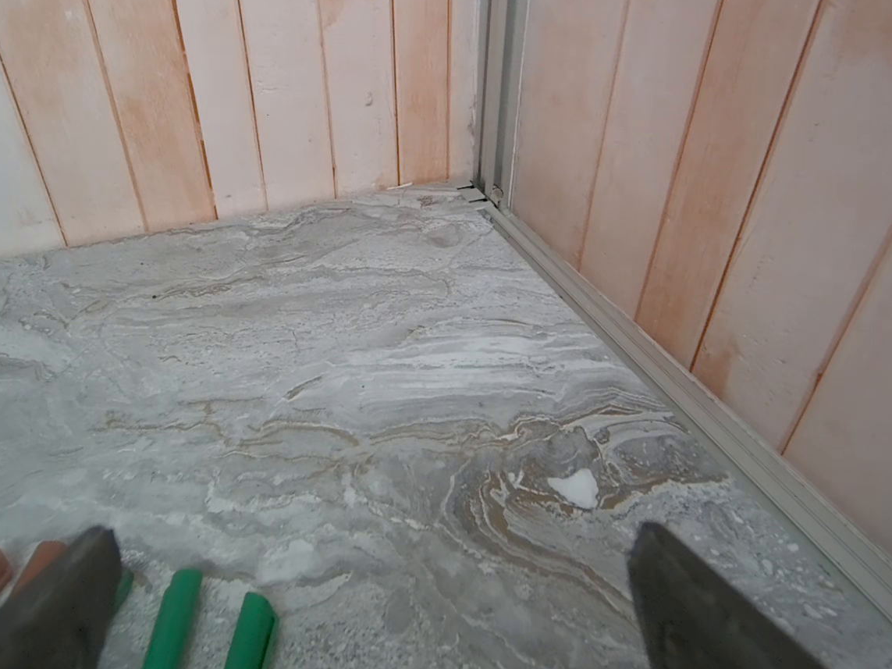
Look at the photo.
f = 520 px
1. Would the hand remain short of the green caps at (168, 639) following a 3 inches forward move along its axis?
a) No b) Yes
a) No
2. Would the hand remain short of the metal rail at (670, 364) following a 10 inches forward move along its axis?
a) No b) Yes
a) No
3. Left of the end effector or right of it, where's the green caps at (168, 639)?
a) right b) left
b) left
4. What is the lateral distance, with direction, from the gripper tips to the metal rail at (670, 364)?
a) left 7.0 inches b) right 7.0 inches
b) right 7.0 inches
5. To have my jaws aim straight at the green caps at (168, 639), which way in my camera view: up or down?
a) down b) up
a) down
